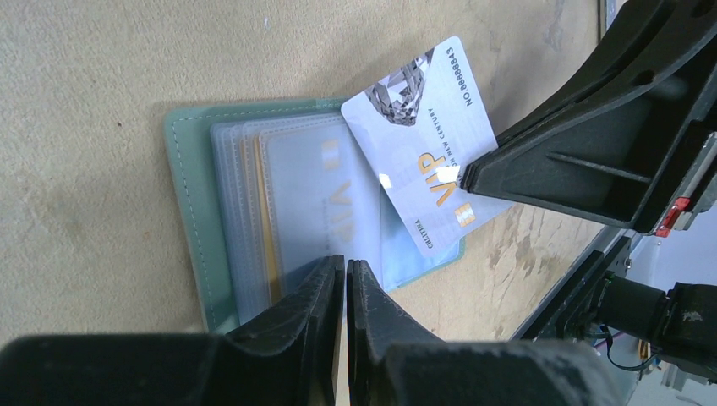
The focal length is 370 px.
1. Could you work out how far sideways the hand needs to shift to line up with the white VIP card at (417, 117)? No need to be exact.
About 1in right.
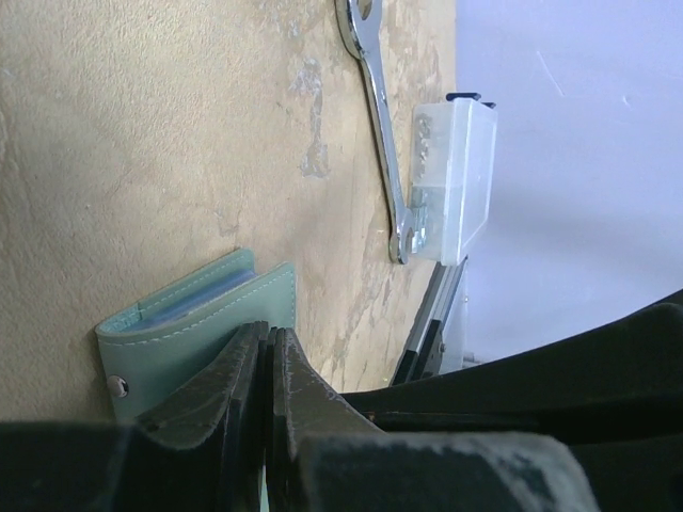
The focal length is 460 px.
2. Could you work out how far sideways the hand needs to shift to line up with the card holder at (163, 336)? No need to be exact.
About 1in left.
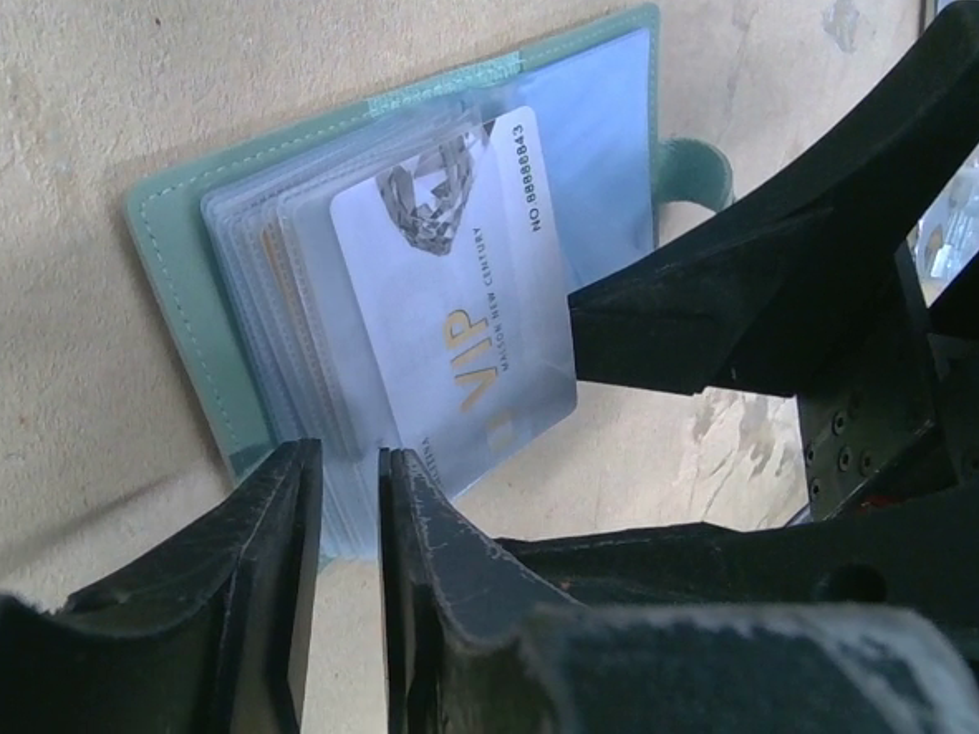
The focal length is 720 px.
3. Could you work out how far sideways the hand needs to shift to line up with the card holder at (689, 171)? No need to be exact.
About 4in right.
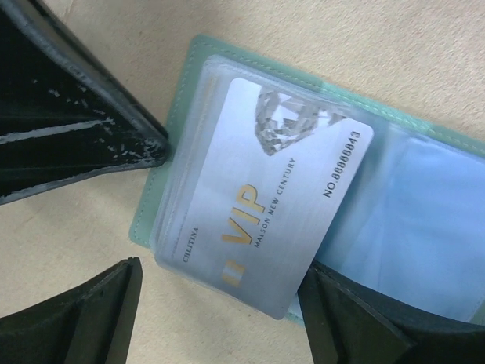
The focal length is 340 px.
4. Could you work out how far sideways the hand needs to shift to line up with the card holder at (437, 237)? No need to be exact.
About 4in right.
